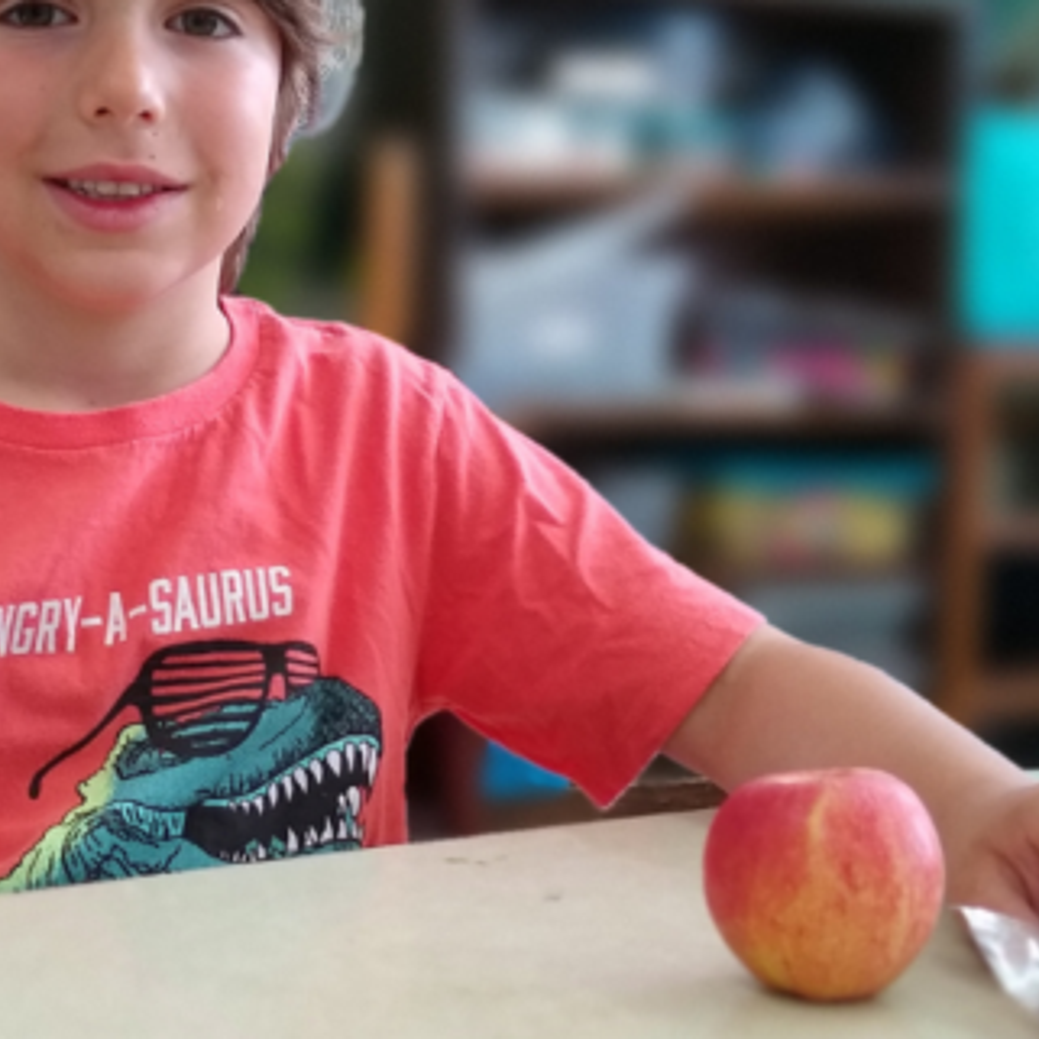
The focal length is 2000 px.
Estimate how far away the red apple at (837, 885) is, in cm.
53.4
